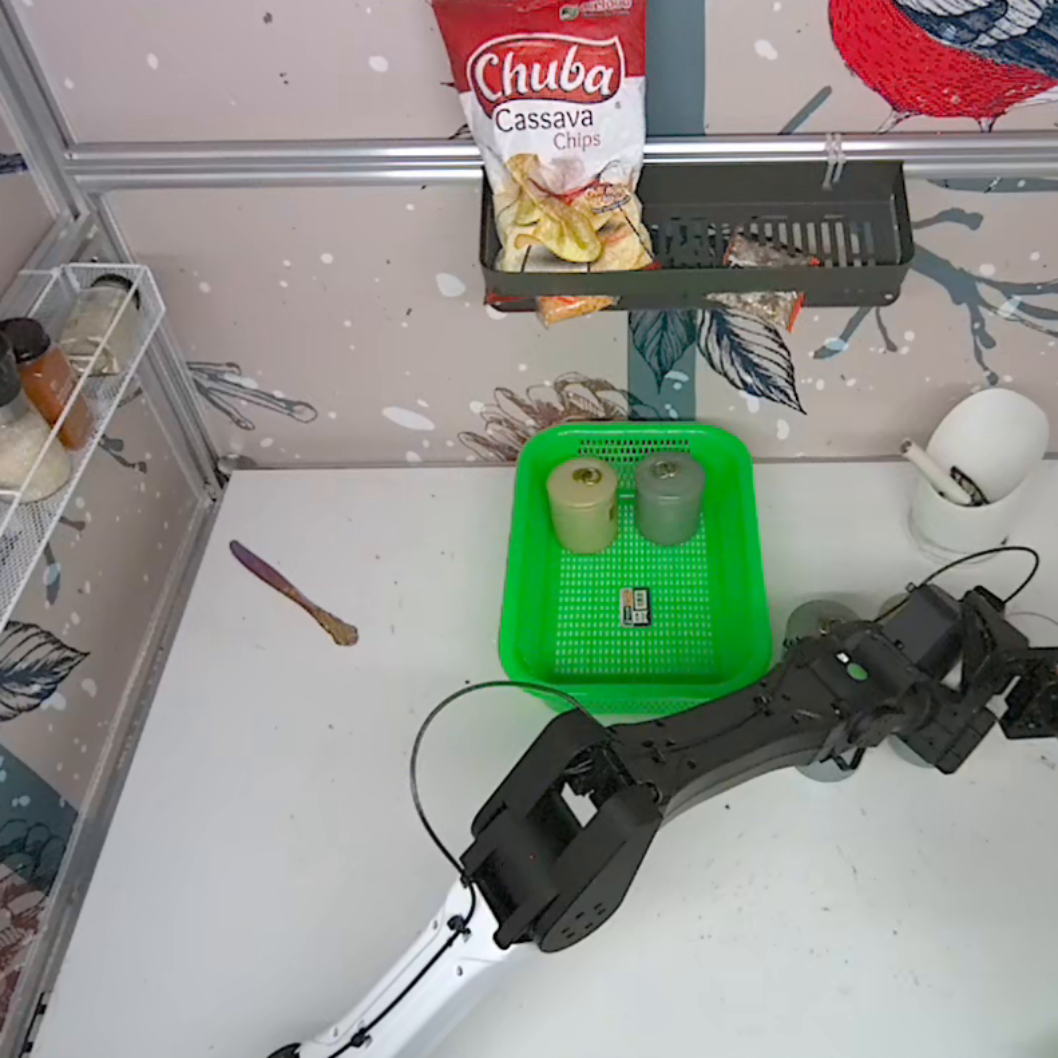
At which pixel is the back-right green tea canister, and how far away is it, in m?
(666, 482), 1.086 m
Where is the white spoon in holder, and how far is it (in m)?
(951, 488), 1.064 m
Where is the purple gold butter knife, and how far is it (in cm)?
(343, 633), 106.6 cm
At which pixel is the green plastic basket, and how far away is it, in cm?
(636, 579), 110.7 cm
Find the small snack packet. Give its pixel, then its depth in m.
(751, 253), 0.925 m
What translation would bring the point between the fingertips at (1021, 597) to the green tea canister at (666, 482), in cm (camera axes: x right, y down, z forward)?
-24.2, -10.8, 37.9
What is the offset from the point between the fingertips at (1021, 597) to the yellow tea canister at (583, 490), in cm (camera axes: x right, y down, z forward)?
-33.4, -9.9, 37.8
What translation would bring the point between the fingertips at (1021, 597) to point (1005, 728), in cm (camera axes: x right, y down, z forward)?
-3.5, 8.4, -6.1
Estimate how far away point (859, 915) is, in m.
0.871
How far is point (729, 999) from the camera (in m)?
0.831
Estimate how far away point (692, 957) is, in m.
0.850
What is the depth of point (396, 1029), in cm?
61.7
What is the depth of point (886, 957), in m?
0.850
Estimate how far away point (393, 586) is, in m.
1.121
